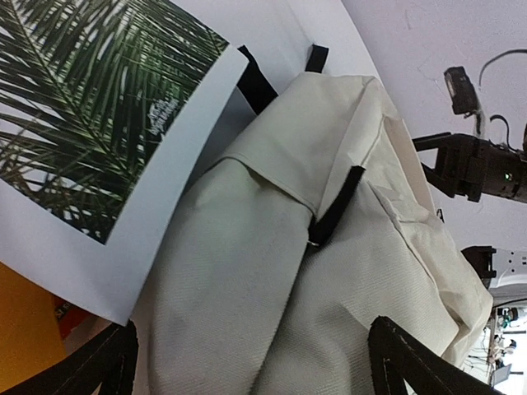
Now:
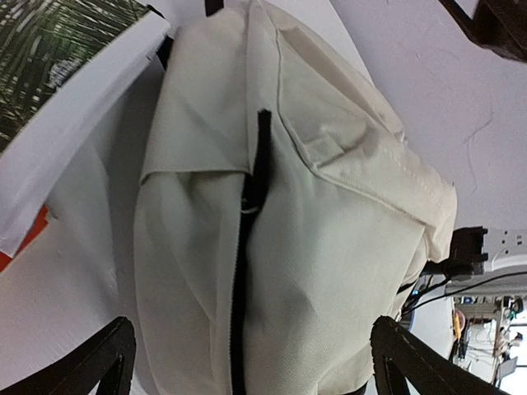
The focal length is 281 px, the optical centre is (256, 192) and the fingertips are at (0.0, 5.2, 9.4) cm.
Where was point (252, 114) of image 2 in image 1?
[339, 168]
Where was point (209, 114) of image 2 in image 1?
[299, 149]
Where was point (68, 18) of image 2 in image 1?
[152, 47]
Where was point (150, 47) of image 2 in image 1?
[239, 78]
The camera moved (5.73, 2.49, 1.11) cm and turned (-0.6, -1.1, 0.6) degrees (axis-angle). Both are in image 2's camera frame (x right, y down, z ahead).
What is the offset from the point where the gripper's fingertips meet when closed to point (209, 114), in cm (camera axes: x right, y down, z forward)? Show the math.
Same point in image 1: (299, 149)
Lens distortion: small
With the camera's turn undone = (299, 149) rotated by (0.6, 1.1, -0.6) degrees = (304, 145)
Disparity in x = 304 - 209 = 95 px
Pixels from centre = 304 - 256 = 48 px
Depth = (focal length * move right - pixels from centre * move ahead) / disparity = (281 * 5.73 - 48 * 1.11) / 95 = (1610.13 - 53.28) / 95 = 1556.85 / 95 = 16.4 cm
Right of the camera: about -2.8 cm
Down from the camera: about -4.7 cm
Offset = (right, down, depth) - fingertips = (-2.8, -4.7, 16.4) - (0.0, 5.2, 9.4) = (-2.8, -9.9, 7.0) cm
If I closed now, would that point be between the fingertips? no
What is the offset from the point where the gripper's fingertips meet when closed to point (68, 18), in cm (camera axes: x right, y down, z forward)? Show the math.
Same point in image 1: (152, 47)
Lens distortion: too large to triangulate
Depth by eye: about 11.8 cm
Right of the camera: about -11.1 cm
Down from the camera: about -10.3 cm
Offset = (right, down, depth) - fingertips = (-11.1, -10.3, 11.8) - (0.0, 5.2, 9.4) = (-11.1, -15.5, 2.4) cm
If I closed now, would that point be between the fingertips? no
